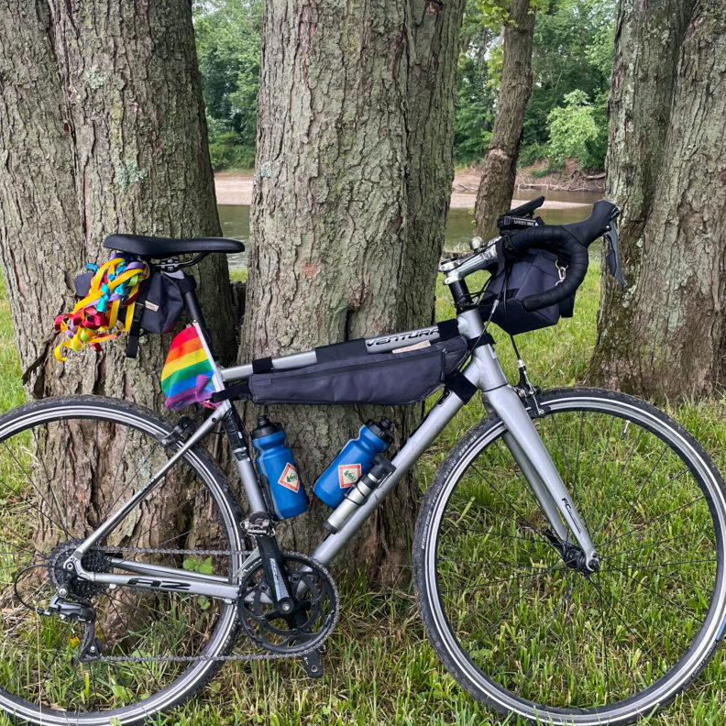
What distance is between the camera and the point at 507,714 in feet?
6.64

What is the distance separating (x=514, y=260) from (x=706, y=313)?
2.39 metres

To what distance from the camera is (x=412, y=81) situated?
7.06ft

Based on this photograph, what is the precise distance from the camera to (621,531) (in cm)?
273

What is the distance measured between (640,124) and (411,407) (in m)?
2.58

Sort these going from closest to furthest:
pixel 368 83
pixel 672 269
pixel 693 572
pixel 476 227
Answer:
pixel 368 83 → pixel 693 572 → pixel 672 269 → pixel 476 227

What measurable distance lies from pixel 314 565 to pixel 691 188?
3.00m

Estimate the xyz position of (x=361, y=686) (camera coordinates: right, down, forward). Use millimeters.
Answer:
(-6, 999, 2116)

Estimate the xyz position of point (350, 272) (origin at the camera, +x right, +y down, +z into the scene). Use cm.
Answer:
(-4, -29, 222)

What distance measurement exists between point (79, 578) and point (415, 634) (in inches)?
44.2

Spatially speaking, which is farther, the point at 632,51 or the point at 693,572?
the point at 632,51

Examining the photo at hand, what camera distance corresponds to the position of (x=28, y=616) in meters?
2.34

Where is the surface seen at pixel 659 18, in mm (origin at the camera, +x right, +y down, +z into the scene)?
(1674, -1950, 3946)

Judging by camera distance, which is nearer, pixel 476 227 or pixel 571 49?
pixel 476 227

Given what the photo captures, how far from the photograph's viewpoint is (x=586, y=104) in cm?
3587

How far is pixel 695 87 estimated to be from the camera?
3726mm

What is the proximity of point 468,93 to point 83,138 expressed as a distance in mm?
40597

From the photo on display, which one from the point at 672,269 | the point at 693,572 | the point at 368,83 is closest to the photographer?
the point at 368,83

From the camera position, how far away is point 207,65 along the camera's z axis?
36915 mm

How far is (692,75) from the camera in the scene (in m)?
3.73

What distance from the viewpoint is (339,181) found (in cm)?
214

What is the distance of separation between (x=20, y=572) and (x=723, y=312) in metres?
3.81
